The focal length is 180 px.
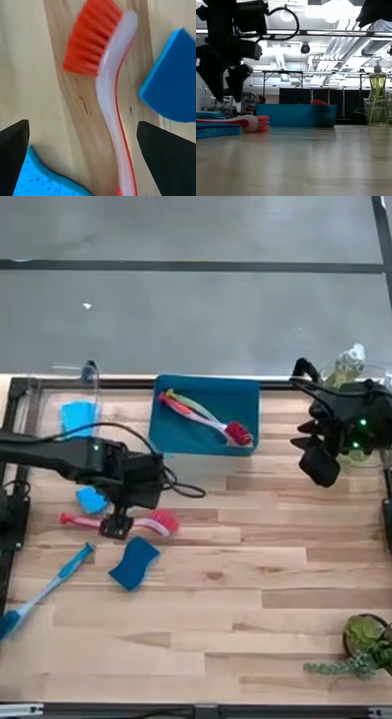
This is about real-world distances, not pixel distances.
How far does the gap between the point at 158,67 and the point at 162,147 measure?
85mm

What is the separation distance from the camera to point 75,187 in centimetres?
17.0

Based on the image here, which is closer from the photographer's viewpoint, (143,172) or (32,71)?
(32,71)

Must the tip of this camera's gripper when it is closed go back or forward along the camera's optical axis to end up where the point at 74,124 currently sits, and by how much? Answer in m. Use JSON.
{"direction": "forward", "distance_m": 0.060}

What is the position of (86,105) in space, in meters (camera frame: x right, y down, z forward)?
(-0.012, 0.008, 0.168)

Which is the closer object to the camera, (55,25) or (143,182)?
(55,25)

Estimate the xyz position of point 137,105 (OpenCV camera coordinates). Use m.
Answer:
(0.037, 0.007, 0.172)

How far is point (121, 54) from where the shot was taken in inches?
5.39

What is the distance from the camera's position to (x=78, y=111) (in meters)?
0.168

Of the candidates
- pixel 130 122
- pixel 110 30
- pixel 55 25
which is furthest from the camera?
pixel 130 122

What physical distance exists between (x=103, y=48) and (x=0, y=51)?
0.095 meters

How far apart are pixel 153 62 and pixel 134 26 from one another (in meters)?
0.045

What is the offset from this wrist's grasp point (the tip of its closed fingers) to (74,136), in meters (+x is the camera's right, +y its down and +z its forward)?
(-0.016, 0.018, 0.062)

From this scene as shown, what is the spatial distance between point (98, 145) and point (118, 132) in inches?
1.05

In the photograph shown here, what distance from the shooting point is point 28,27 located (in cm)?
15.2

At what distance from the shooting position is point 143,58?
0.166 m

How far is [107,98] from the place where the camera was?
147mm

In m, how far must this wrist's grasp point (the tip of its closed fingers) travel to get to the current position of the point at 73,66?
0.053

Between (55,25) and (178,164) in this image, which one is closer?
(178,164)

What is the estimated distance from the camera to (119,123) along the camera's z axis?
159mm

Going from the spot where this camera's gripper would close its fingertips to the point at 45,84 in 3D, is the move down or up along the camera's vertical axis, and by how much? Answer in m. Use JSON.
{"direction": "up", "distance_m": 0.033}

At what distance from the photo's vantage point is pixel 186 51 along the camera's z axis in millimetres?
156

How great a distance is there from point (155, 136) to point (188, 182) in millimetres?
25

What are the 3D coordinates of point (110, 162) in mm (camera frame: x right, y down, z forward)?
(12, 64, 179)

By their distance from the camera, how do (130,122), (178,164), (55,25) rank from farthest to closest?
1. (130,122)
2. (55,25)
3. (178,164)

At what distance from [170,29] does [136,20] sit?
0.147ft

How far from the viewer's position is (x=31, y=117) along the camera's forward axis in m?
0.164
